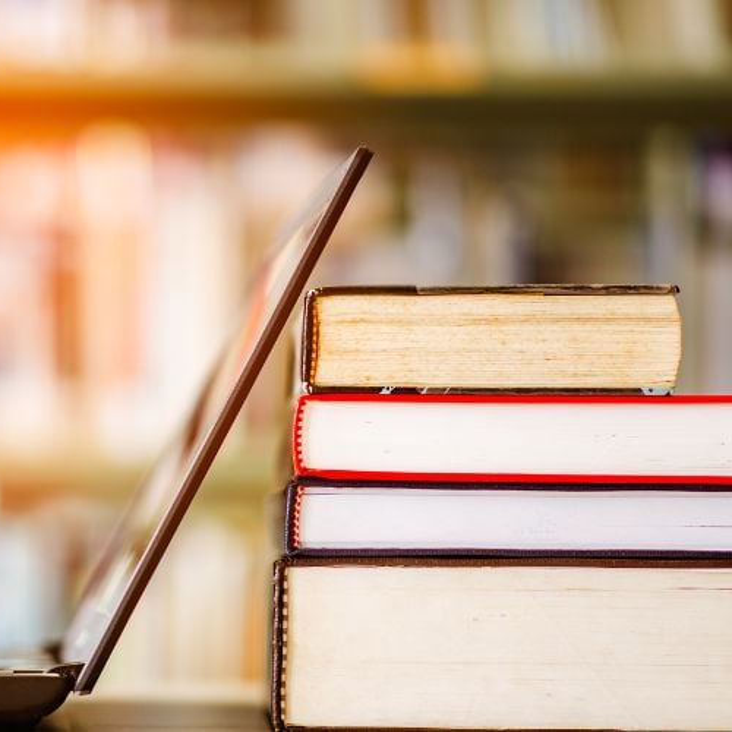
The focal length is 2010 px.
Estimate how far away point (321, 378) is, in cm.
72.5
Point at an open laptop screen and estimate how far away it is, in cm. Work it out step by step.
Position in the image: (204, 428)
Edges: (78, 688), (357, 148)
Apparent span = sqrt((357 - 78)^2 + (688 - 148)^2) = 608 px
Real span ≈ 22.9 cm
Depth = focal length * real span / apparent span = 2010 * 22.9 / 608 = 75.7 cm
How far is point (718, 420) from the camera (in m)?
0.72
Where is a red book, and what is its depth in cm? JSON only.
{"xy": [524, 438], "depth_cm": 71.9}
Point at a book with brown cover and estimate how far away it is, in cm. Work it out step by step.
Position in the image: (494, 340)
Edges: (302, 340), (680, 337)
Apparent span = sqrt((680 - 302)^2 + (340 - 337)^2) = 378 px
Real span ≈ 13.6 cm
Depth = focal length * real span / apparent span = 2010 * 13.6 / 378 = 72.3 cm
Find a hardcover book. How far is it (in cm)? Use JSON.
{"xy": [549, 520], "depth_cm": 71.1}
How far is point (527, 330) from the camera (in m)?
0.72
